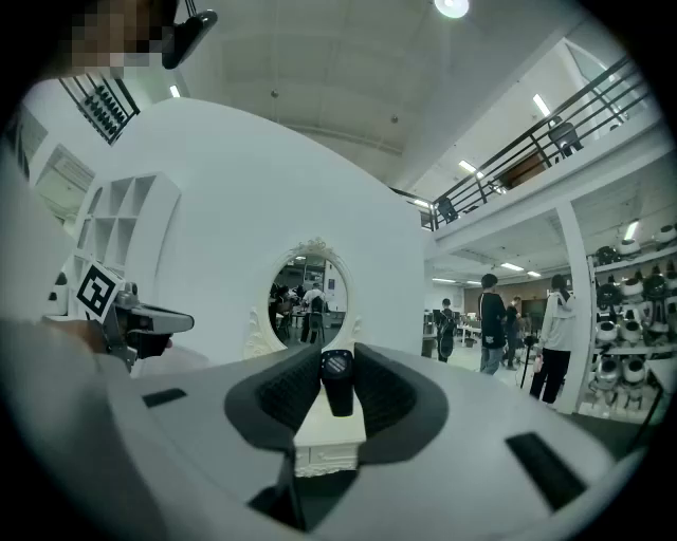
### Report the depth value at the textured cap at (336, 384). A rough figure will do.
Its depth is about 8 centimetres.

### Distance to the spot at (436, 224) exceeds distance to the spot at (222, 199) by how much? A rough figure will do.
It's 253 centimetres deeper.

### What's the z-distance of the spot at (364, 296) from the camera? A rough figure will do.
It's 96 centimetres away.

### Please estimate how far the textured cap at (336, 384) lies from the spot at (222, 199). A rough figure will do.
Roughly 109 centimetres in a straight line.

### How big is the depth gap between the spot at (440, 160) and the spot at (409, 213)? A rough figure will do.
It's 230 centimetres farther away.

